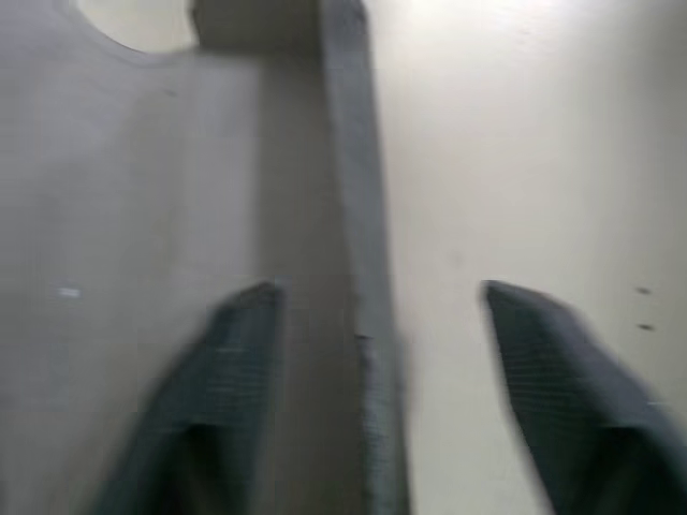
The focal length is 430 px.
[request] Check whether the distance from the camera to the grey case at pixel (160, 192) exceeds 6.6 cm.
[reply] yep
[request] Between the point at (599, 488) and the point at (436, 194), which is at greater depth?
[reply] the point at (436, 194)
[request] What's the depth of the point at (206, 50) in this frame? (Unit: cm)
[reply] 14.5 cm
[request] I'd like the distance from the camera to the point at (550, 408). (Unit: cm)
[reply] 7.2 cm
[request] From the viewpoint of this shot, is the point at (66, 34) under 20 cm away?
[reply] yep
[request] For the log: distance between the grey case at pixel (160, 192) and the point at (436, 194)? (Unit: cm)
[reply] 8.1 cm
